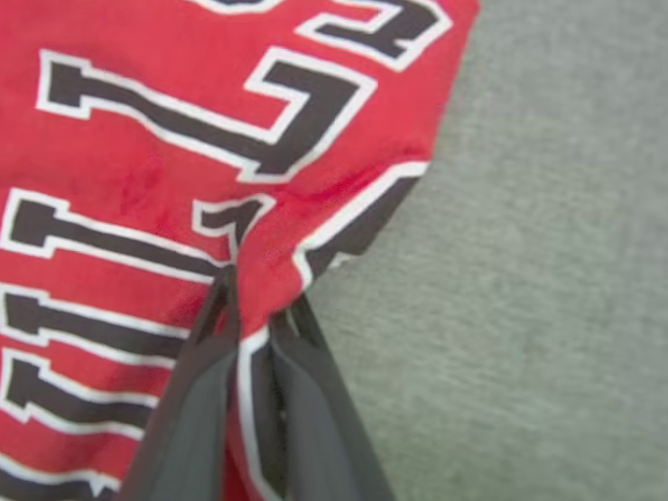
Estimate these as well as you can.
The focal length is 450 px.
Estimate depth: the spot at (58, 222). (Unit: cm) Number only. 9.8
Estimate depth: the spot at (663, 152). (Unit: cm) Number only. 12.6
Estimate depth: the spot at (616, 147). (Unit: cm) Number only. 12.4
Estimate depth: the spot at (242, 116). (Unit: cm) Number only. 9.7
Estimate depth: the spot at (340, 88). (Unit: cm) Number only. 9.9
Estimate depth: the spot at (522, 221). (Unit: cm) Number only. 11.7
distance from camera to the spot at (67, 276)? (Unit: cm) Number only. 9.6
